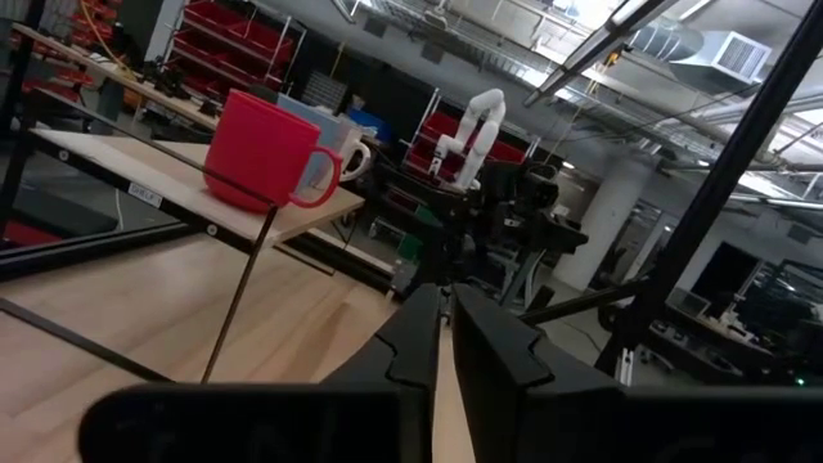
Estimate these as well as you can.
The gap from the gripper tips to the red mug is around 29.8 centimetres.
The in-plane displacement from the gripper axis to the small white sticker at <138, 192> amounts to 22.4 centimetres to the left and 2.1 centimetres down.
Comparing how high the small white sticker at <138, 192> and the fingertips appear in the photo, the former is higher.
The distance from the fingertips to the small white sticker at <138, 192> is 31.1 centimetres.
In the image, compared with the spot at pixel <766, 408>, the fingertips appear higher.
